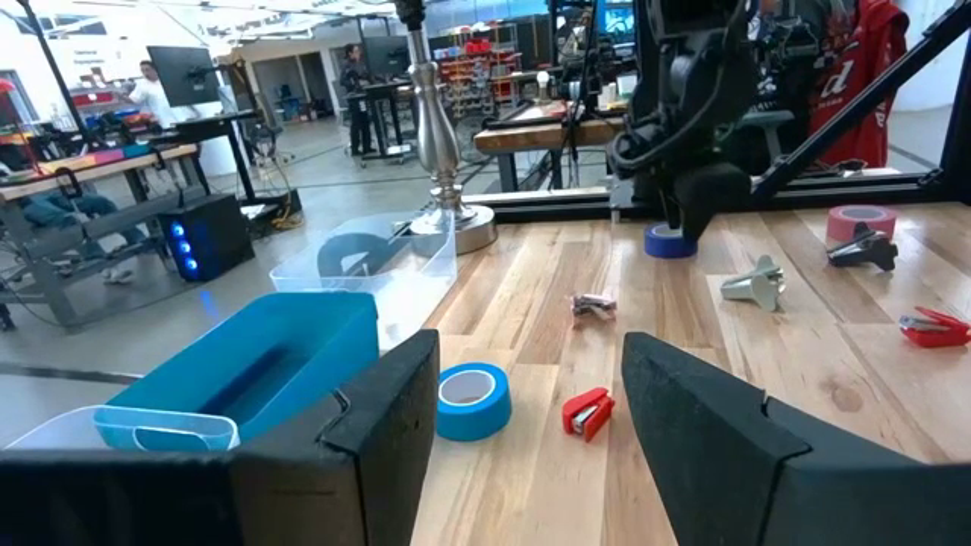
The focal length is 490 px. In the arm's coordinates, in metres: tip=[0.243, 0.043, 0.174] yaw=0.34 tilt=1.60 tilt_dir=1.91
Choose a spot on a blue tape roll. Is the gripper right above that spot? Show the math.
Blue tape roll: pixel (474, 384)
Where the gripper would land: below the picture
Error right in the picture ≈ -0.042 m
Error up in the picture ≈ 0.236 m
Picture right, in the arm's axes = (cos(yaw), sin(yaw)) = (cos(0.34), sin(0.34)) = (0.943, 0.333)
Picture up, in the arm's axes = (-sin(yaw), cos(yaw)) = (-0.333, 0.943)
Move = error right * picture right + error up * picture up = -0.042 * (0.943, 0.333) + 0.236 * (-0.333, 0.943) = (-0.118, 0.209) m
Goal = tip + move = (0.243, 0.043) + (-0.118, 0.209) = (0.125, 0.252) m
Length of the move = sqrt((-0.118)^2 + 0.209^2) = 0.240 m
Lined up (within 0.02 m)? 0.240 >= 0.02, so no
